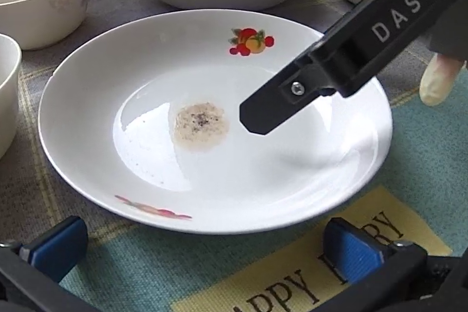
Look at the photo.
(1) Does the plate at 138,125 have to move left or right to be centred horizontally in the picture?
Solution: right
(2) Is the food stain at 200,125 narrow enough for the jaws at an opening of 1.8 in?
Solution: yes
